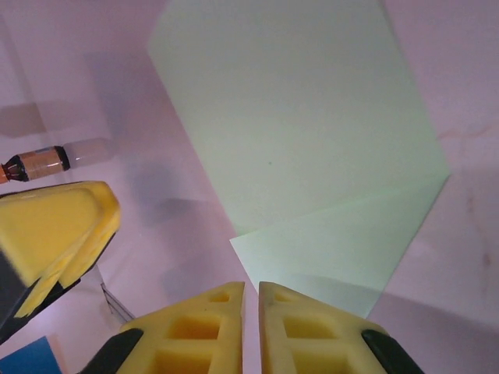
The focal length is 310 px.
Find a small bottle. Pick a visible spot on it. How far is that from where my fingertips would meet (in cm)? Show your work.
Where the fingertips would meet: at (252, 296), depth ≈ 9.4 cm
Small bottle: at (26, 167), depth ≈ 45.5 cm
Forward = object depth − fingertip depth = 45.5 − 9.4 = 36.1 cm
Right of the fingertips ≈ -33.3 cm
Down from the fingertips ≈ -6.4 cm
Total distance = √(forward² + right² + down²) = √(36.1² + (-33.3)² + (-6.4)²) = 49.5 cm
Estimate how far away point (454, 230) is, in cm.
8.5
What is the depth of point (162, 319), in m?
0.07
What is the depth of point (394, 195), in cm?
9.5
